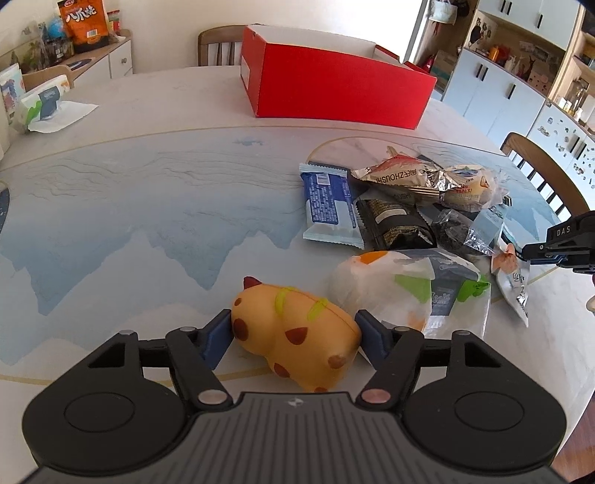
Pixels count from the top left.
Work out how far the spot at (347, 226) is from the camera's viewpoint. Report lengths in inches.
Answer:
8.9 in.
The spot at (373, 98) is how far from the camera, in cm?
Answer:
The depth is 36.6 cm.
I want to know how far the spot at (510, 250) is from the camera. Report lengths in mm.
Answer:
Depth: 235 mm.
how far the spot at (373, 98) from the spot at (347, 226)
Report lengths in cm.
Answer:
Estimated: 26.0 cm.
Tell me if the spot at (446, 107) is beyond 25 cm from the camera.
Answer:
yes
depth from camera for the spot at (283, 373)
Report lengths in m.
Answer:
0.127 m.
